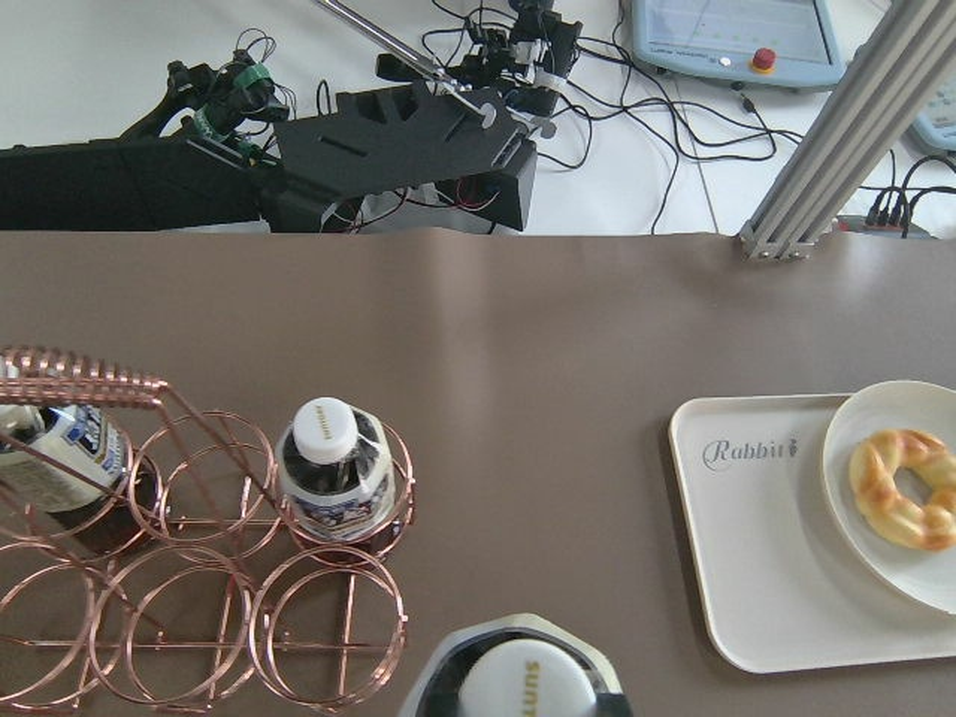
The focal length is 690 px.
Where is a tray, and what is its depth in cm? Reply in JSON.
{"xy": [762, 551], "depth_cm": 55.1}
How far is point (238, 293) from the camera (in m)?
0.628
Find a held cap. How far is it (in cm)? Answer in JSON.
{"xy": [516, 687], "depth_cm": 15.3}
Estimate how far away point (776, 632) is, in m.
0.522
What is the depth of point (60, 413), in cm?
37.2
